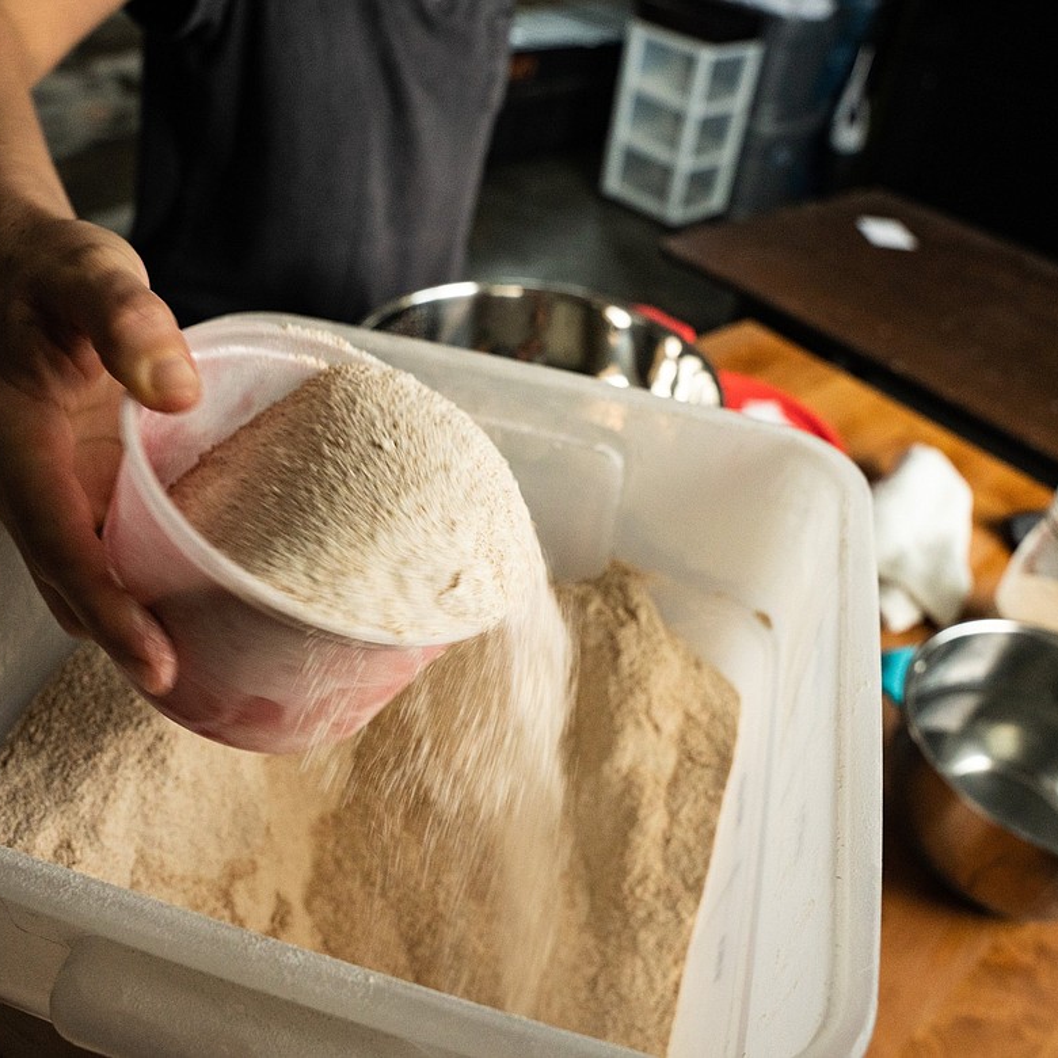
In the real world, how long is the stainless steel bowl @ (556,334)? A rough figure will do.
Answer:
270 mm.
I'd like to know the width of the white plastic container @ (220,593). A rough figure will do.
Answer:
188 mm.
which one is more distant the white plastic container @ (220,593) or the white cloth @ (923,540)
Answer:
The white cloth.
